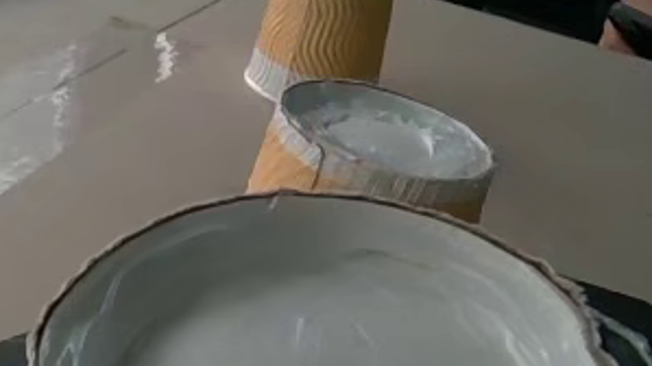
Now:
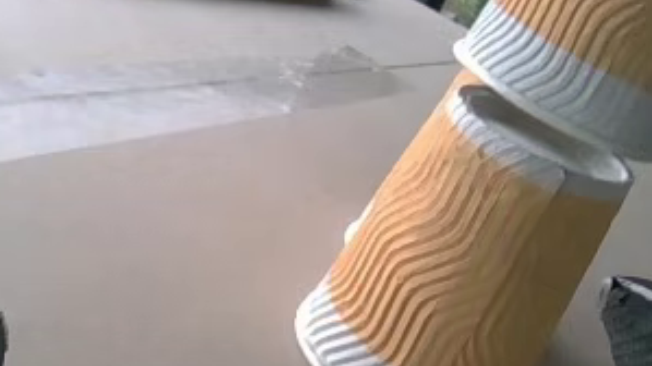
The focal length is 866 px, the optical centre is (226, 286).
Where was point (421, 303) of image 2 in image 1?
out of view
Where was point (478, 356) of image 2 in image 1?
out of view
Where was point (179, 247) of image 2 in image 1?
out of view
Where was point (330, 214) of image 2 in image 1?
hidden
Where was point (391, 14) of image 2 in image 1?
out of view
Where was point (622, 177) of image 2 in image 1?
moved
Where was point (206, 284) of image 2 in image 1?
out of view
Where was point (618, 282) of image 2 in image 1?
on the gripper
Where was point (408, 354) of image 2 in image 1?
out of view
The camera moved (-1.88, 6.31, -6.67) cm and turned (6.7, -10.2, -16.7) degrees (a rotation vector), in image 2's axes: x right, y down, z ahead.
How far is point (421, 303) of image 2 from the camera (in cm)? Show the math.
Match in image 1: out of view, so can't triangulate
Depth ≈ 23.2 cm
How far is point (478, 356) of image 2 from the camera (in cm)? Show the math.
Match in image 1: out of view, so can't triangulate
Depth ≈ 23.1 cm
